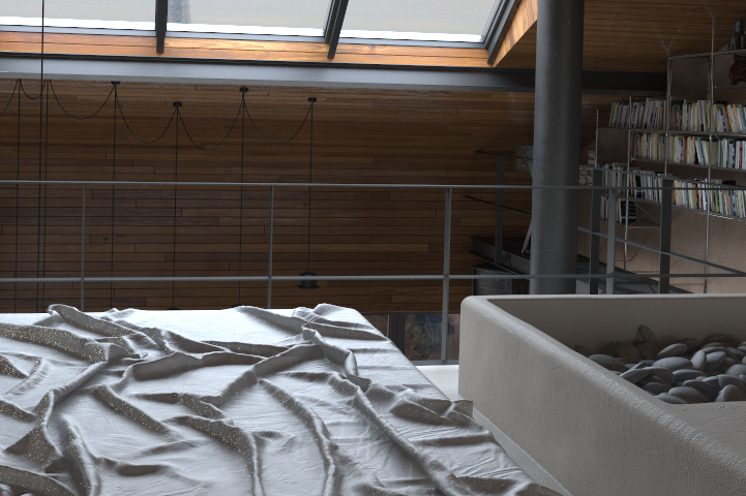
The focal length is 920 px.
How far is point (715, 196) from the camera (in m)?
6.698
